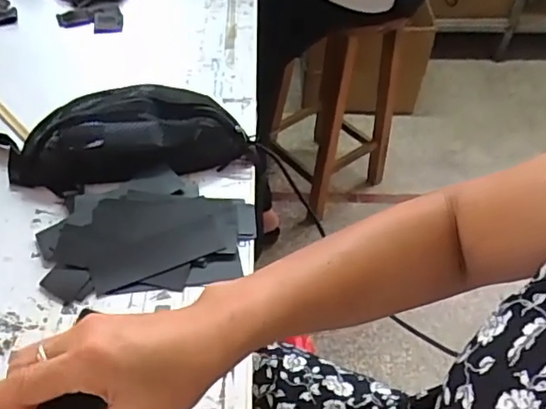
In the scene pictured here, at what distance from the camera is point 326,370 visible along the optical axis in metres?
0.65

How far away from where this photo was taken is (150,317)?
1.070 ft

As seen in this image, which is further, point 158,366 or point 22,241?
point 22,241

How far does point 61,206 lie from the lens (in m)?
0.67

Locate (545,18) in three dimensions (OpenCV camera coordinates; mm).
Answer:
(963, -663, 2152)

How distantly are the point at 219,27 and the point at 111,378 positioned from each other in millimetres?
779

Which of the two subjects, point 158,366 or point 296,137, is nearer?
point 158,366

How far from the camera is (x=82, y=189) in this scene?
677 millimetres

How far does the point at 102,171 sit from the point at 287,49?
0.80 m

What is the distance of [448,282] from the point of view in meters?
0.44

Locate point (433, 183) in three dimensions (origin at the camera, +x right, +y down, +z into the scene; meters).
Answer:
(0.507, -0.064, 1.892)

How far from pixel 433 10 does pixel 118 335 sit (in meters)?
1.71

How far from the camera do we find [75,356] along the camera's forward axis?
0.29 meters

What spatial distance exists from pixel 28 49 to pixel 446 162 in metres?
1.39

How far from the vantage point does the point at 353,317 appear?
40.8 cm

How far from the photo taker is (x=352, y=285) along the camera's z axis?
397mm

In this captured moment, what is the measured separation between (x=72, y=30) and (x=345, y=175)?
1.07 m

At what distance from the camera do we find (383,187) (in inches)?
70.87

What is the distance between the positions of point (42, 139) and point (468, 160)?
1.56m

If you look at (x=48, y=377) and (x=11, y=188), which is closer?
(x=48, y=377)

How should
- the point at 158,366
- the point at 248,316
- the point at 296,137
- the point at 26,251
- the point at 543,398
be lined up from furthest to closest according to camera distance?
1. the point at 296,137
2. the point at 26,251
3. the point at 248,316
4. the point at 158,366
5. the point at 543,398

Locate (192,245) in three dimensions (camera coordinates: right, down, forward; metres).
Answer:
(-0.093, 0.047, 0.624)

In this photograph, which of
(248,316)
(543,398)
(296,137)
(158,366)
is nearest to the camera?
(543,398)
